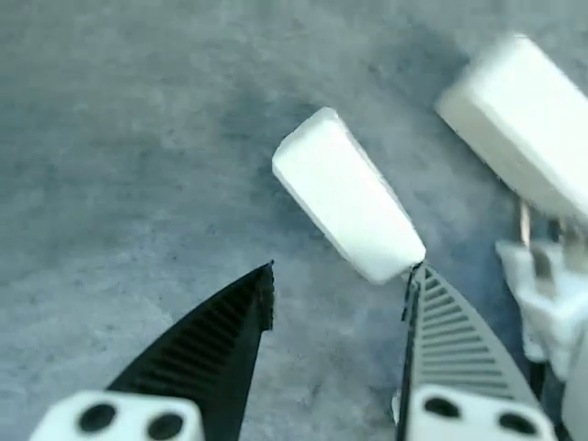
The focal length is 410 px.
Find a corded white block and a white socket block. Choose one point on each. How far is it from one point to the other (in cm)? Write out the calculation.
Corded white block: pixel (546, 275), depth ≈ 13.3 cm
White socket block: pixel (319, 163), depth ≈ 12.1 cm
Offset across the image ≈ 8.1 cm
Depth offset = 13.3 - 12.1 = 1.2 cm
Straight-line distance = sqrt(offset across the image^2 + depth offset^2) = sqrt(8.1^2 + 1.2^2) = 8.2 cm
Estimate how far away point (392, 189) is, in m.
0.14
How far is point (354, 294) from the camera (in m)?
0.15
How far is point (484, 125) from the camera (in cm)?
11.8
